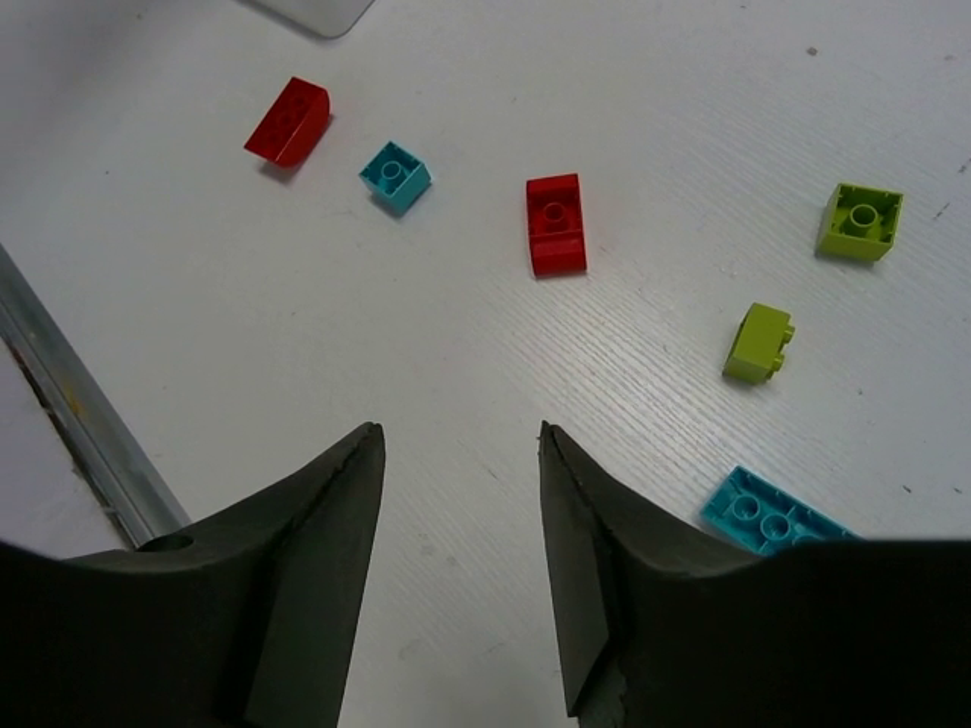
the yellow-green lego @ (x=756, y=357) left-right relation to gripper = Right
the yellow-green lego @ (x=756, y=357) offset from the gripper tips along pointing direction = 0.111 m
